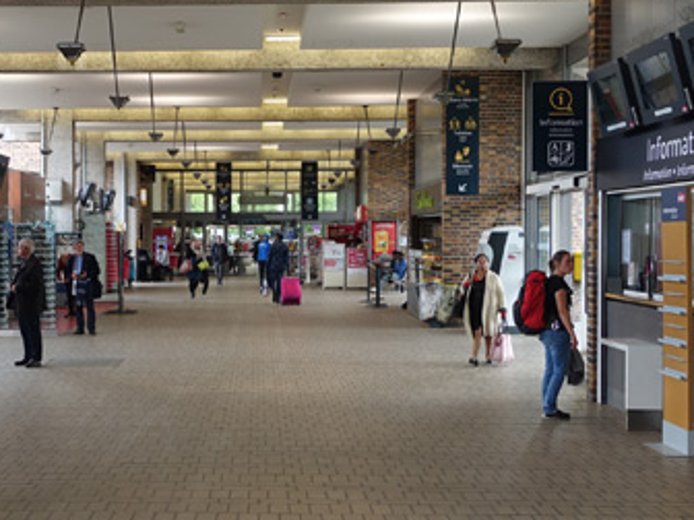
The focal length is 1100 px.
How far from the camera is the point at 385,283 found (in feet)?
95.3

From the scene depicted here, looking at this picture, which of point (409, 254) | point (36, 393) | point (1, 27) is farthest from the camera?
point (409, 254)

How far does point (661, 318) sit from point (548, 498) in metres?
2.66

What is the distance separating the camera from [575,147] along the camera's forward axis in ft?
37.2

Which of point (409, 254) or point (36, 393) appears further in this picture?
point (409, 254)

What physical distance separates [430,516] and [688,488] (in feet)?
5.77

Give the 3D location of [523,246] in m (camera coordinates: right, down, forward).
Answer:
(2.54, -0.20, 16.53)

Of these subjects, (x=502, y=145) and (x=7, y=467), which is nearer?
(x=7, y=467)

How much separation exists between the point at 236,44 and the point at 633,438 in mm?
8520

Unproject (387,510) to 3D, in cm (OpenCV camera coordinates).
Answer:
(21, 133, 591)

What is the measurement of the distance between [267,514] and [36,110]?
1972 cm

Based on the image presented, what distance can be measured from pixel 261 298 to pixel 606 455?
1901 cm

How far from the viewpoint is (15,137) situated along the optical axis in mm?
26890

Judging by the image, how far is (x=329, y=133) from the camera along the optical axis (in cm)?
2993

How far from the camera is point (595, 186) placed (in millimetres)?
9711

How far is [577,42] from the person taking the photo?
15.3 metres

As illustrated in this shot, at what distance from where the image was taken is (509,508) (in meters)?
6.01

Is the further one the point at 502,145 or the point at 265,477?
the point at 502,145

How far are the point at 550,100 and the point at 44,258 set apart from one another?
28.7 ft

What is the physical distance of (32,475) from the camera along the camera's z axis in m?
6.52

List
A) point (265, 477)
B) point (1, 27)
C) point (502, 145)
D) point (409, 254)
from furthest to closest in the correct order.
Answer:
1. point (409, 254)
2. point (502, 145)
3. point (1, 27)
4. point (265, 477)

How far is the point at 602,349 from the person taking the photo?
9.78 metres

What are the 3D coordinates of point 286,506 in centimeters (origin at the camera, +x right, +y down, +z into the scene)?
(-33, 134, 597)
